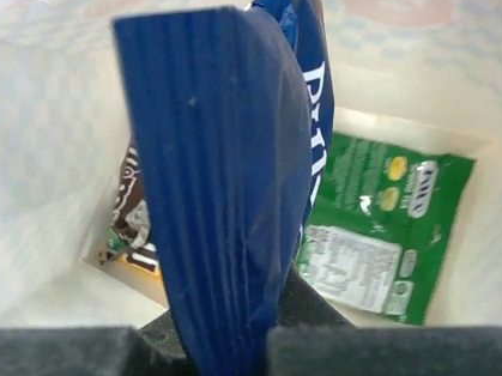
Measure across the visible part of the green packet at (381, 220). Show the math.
Real span: about 12.7 cm
Edge pixels: (355, 306), (404, 148)
Span in the image = sqrt((404 - 355)^2 + (306 - 148)^2) = 165 px
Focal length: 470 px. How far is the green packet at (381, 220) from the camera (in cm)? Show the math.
Distance from the camera = focal length * real span / span in the image = 470 * 12.7 / 165 = 36.2 cm
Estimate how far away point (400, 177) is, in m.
0.365
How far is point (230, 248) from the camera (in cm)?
6.3
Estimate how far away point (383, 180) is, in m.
0.366
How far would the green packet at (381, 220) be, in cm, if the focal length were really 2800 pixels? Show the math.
Distance from the camera = focal length * real span / span in the image = 2800 * 12.7 / 165 = 215.5 cm
